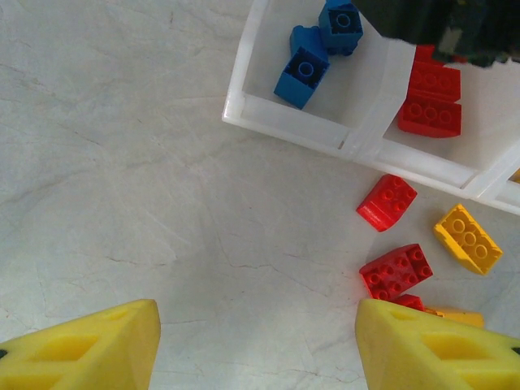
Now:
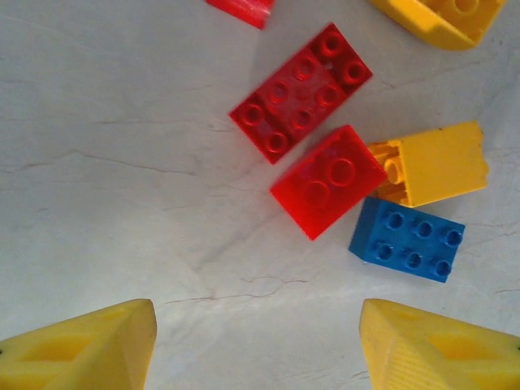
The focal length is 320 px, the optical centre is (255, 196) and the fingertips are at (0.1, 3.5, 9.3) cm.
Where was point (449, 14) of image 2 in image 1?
[473, 256]
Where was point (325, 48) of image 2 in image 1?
[414, 256]
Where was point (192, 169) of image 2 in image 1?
[327, 293]
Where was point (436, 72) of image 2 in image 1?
[460, 278]
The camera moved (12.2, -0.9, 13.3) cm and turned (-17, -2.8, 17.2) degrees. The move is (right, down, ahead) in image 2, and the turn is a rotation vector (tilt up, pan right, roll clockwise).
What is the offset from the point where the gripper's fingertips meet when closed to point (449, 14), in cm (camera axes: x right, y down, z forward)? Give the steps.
Same point in image 1: (473, 256)
Lens distortion: small
Without the rotation = (473, 256) rotated by (17, 2.8, -17.2) degrees = (495, 89)
Disparity in y = 89 − 14 = 75 px
Pixels from centre = 89 − 196 = -107 px
Depth = (focal length × move down − pixels from centre × move ahead) ÷ disparity = (320 × (-0.9) − (-107) × 13.3) ÷ 75 = (-288 − (-1423.1)) ÷ 75 = 1135.1 ÷ 75 = 15.1 cm
Right of the camera ≈ 9.3 cm
Down from the camera ≈ -8.7 cm
Offset = (right, down, depth) − fingertips = (9.3, -8.7, 15.1) − (0.1, 3.5, 9.3) = (9.2, -12.2, 5.8) cm
Between the fingers? no
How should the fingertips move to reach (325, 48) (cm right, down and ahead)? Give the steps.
Same point in image 1: (414, 256)
Lens distortion: small
Without the rotation = (414, 256) rotated by (17, 2.8, -17.2) degrees = (432, 108)
Disparity in x = 432 − 325 = 107 px
Pixels from centre = 432 − 255 = 177 px
Depth = (focal length × move right − pixels from centre × move ahead) ÷ disparity = (320 × 12.2 − 177 × 13.3) ÷ 107 = (3904 − 2354.1) ÷ 107 = 1549.9 ÷ 107 = 14.5 cm
Right of the camera = (x − centre x) × depth ÷ focal length = (325 − 255) × 14.5 ÷ 320 = 3.2 cm
Down from the camera = (y − centre y) × depth ÷ focal length = (48 − 196) × 14.5 ÷ 320 = -6.7 cm
Offset = (right, down, depth) − fingertips = (3.2, -6.7, 14.5) − (0.1, 3.5, 9.3) = (3.1, -10.2, 5.2) cm
Between the fingers? no
